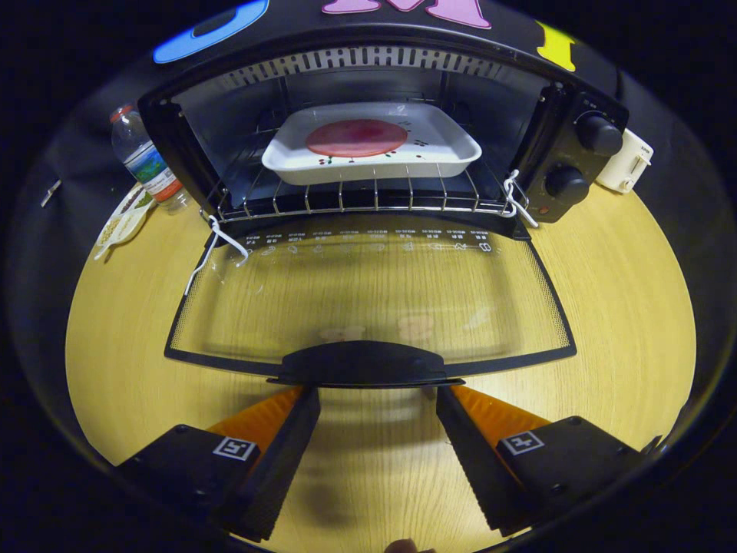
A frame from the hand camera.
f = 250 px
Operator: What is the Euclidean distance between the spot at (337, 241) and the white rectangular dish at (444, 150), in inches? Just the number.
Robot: 4.6
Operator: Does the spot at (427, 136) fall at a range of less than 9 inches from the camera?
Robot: yes
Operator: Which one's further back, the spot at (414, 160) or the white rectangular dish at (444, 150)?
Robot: white rectangular dish at (444, 150)
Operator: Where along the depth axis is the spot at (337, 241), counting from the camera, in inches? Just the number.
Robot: 7.6
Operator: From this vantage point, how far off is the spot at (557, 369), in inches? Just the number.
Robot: 5.4
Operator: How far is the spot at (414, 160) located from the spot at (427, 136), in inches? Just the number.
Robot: 2.7
